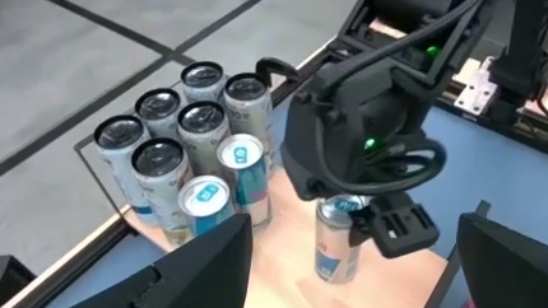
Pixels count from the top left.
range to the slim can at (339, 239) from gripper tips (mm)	324
